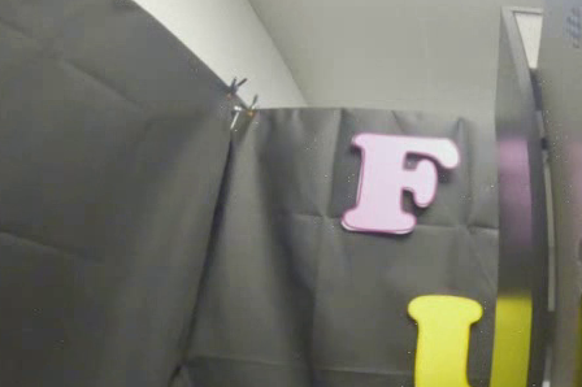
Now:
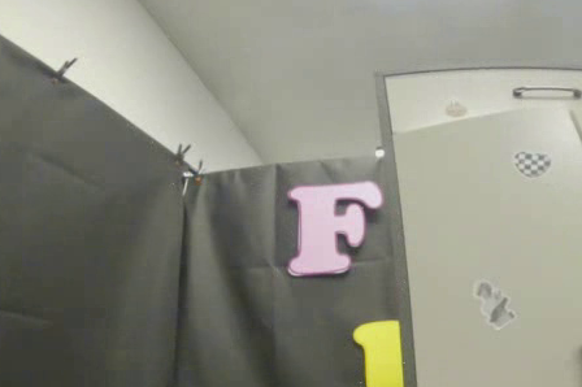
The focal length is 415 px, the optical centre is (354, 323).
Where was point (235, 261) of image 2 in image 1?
[281, 206]
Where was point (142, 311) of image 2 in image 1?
[164, 250]
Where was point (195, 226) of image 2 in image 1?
[240, 163]
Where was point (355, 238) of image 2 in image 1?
[423, 197]
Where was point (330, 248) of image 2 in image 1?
[393, 205]
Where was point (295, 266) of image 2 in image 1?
[350, 219]
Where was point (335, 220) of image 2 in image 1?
[403, 174]
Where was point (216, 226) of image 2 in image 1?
[264, 166]
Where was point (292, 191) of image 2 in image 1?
[358, 137]
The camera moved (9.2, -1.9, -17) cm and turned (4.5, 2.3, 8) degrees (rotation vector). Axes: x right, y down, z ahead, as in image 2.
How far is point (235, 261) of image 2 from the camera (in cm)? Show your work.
Match in image 1: (281, 206)
Lens distortion: too large to triangulate
Depth: about 123.2 cm
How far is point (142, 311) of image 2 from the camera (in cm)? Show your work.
Match in image 1: (164, 250)
Lens distortion: too large to triangulate
Depth: about 103.0 cm
